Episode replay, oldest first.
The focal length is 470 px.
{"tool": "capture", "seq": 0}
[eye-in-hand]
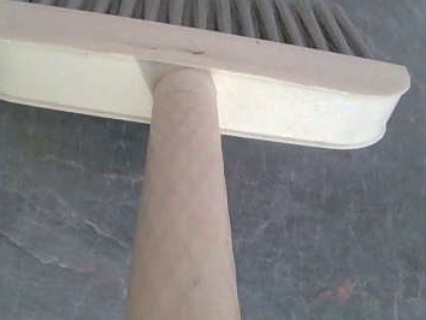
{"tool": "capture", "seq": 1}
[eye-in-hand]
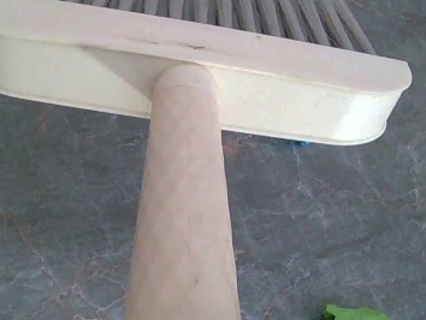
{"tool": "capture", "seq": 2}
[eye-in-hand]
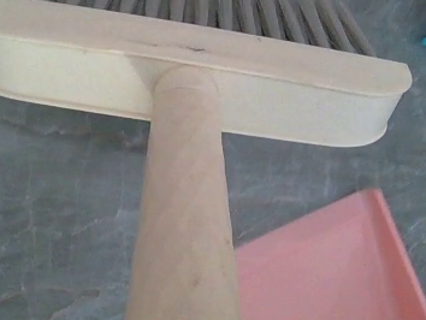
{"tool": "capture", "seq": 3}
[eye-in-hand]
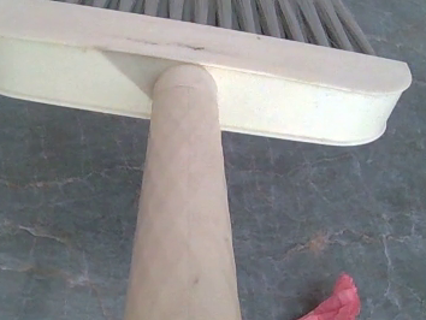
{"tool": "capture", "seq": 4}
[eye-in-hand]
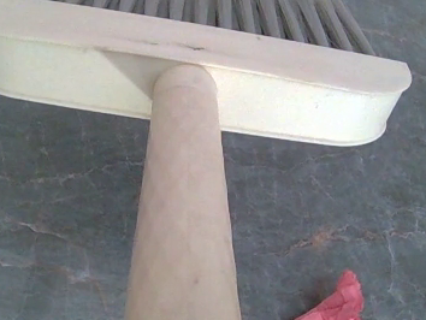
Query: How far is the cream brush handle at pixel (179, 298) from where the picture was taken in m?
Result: 0.081 meters
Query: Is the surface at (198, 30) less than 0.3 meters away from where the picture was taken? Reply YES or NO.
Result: YES
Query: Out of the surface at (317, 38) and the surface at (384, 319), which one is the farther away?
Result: the surface at (384, 319)
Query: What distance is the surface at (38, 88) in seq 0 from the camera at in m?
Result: 0.149 meters
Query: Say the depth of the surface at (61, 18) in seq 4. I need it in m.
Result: 0.146 meters
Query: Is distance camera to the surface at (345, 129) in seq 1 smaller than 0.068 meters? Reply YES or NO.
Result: NO
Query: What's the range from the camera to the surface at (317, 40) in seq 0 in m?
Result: 0.183 meters
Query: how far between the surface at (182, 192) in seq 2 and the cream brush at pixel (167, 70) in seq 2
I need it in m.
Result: 0.056 meters
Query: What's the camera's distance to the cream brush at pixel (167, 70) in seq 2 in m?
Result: 0.146 meters
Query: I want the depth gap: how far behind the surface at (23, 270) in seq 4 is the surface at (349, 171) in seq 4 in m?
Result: 0.136 meters
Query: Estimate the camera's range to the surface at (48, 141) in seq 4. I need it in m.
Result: 0.247 meters
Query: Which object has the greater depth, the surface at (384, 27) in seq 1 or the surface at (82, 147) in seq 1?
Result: the surface at (384, 27) in seq 1
